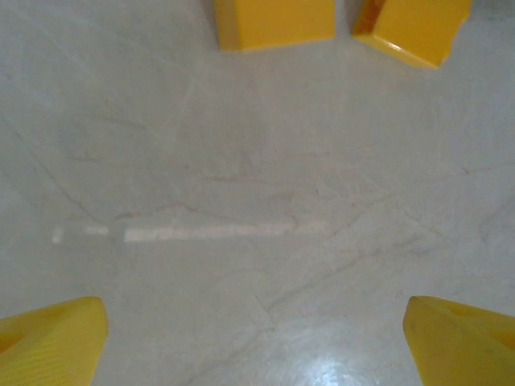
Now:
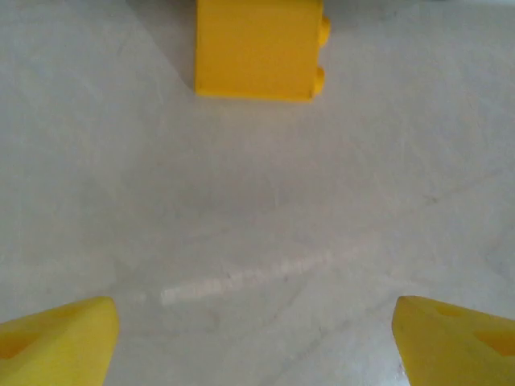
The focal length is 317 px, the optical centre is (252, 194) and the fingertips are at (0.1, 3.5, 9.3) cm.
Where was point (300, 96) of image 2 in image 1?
[432, 63]
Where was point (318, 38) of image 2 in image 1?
[462, 20]
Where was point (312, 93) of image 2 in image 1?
[440, 63]
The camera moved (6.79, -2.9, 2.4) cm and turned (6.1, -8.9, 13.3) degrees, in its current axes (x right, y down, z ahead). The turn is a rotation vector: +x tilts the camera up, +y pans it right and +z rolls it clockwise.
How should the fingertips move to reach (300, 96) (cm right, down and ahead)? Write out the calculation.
Same point in image 1: (432, 63)
Lens distortion: small
Corrected for the turn = (432, 63) rotated by (-6.1, 8.9, -13.3) degrees = (458, 45)
Disparity in x = 458 - 300 = 158 px
Pixels from centre = 458 - 252 = 206 px
Depth = (focal length × move right - pixels from centre × move ahead) / disparity = (317 × 6.79 - 206 × 2.4) / 158 = (2152.43 - 494.4) / 158 = 1658.03 / 158 = 10.5 cm
Right of the camera = (x - centre x) × depth / focal length = (300 - 252) × 10.5 / 317 = 1.6 cm
Down from the camera = (y - centre y) × depth / focal length = (96 - 194) × 10.5 / 317 = -3.2 cm
From the fingertips = (right, down, depth) - fingertips = (1.6, -3.2, 10.5) - (0.1, 3.5, 9.3) = (1.5, -6.7, 1.2) cm
Between the fingers? no
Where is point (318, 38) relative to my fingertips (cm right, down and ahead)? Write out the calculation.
Same point in image 1: (462, 20)
Lens distortion: small
Corrected for the turn = (462, 20) rotated by (-6.1, 8.9, -13.3) degrees = (478, -5)
Disparity in x = 478 - 318 = 160 px
Pixels from centre = 478 - 252 = 226 px
Depth = (focal length × move right - pixels from centre × move ahead) / disparity = (317 × 6.79 - 226 × 2.4) / 160 = (2152.43 - 542.4) / 160 = 1610.03 / 160 = 10.1 cm
Right of the camera = (x - centre x) × depth / focal length = (318 - 252) × 10.1 / 317 = 2.1 cm
Down from the camera = (y - centre y) × depth / focal length = (38 - 194) × 10.1 / 317 = -5.0 cm
From the fingertips = (right, down, depth) - fingertips = (2.1, -5.0, 10.1) - (0.1, 3.5, 9.3) = (2.0, -8.5, 0.8) cm
Between the fingers? no
